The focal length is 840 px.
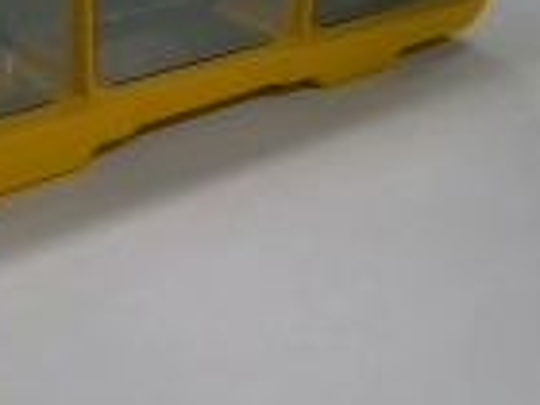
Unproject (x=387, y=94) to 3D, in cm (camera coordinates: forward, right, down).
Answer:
(42.0, 5.4, -5.0)

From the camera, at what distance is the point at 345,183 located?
0.344m

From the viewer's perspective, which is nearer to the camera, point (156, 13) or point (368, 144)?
point (156, 13)

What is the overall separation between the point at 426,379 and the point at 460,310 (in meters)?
0.039

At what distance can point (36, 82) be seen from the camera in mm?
315

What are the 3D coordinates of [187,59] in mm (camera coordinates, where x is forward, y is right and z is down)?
(367, -37, -61)

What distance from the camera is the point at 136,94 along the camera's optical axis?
0.341 meters

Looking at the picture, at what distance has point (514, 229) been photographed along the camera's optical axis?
12.92 inches

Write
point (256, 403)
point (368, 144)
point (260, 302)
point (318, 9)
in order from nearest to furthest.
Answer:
point (256, 403), point (260, 302), point (368, 144), point (318, 9)

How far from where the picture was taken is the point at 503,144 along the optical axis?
0.388 meters

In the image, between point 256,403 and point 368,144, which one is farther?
point 368,144

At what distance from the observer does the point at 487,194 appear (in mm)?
349

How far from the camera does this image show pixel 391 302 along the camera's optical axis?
0.918 feet

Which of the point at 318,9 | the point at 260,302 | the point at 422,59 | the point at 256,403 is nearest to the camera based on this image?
the point at 256,403

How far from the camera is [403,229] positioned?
1.047ft

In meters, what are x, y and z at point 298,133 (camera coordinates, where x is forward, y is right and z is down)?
(0.376, 0.011, -0.029)

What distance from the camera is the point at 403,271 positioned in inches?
11.67

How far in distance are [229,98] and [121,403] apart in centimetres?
20.0

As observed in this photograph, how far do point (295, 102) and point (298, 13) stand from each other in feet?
0.131

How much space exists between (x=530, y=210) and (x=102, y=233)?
16.6 cm

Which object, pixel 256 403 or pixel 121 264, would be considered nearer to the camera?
pixel 256 403

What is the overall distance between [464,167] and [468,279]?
8.1 centimetres
